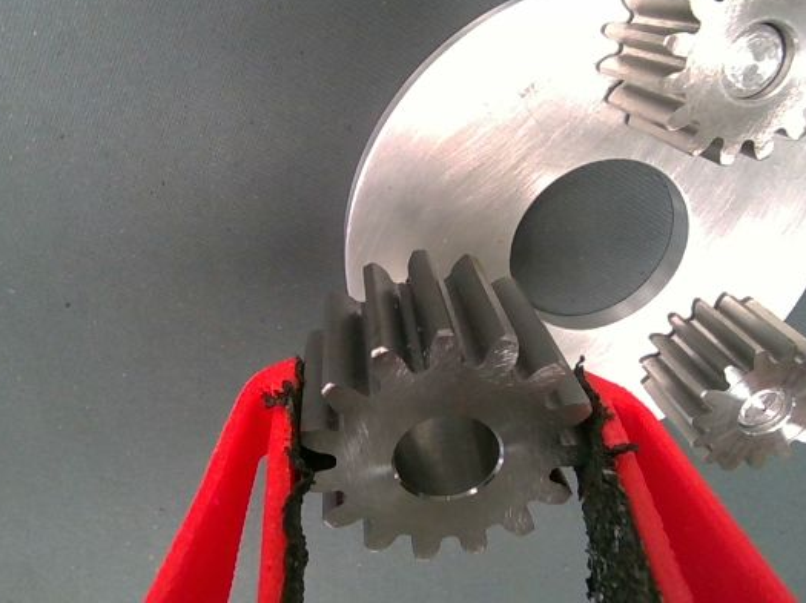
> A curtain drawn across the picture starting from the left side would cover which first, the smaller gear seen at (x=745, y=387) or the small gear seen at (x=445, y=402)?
the small gear
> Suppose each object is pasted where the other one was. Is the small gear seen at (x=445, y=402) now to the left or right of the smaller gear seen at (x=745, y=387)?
right
